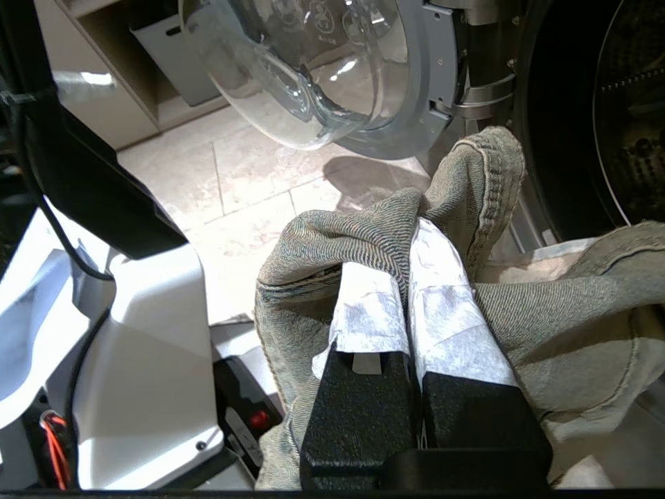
est. distance the grey bin seen at (172, 48) to the spot at (439, 106) ... 1.08 metres
farthest of the grey bin seen at (172, 48) and the spot at (526, 73) ... the grey bin seen at (172, 48)
lens-to-spot at (96, 30) distance ... 1.42 metres
